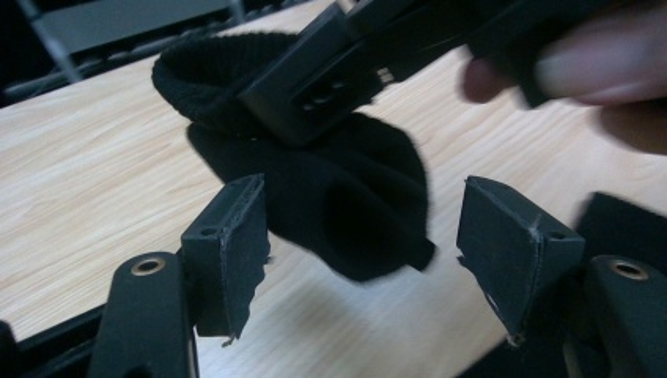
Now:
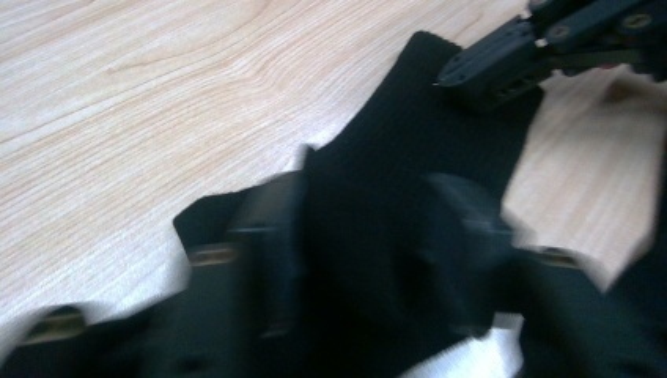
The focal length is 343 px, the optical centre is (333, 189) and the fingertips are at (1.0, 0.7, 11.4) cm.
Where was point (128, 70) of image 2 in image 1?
[182, 189]
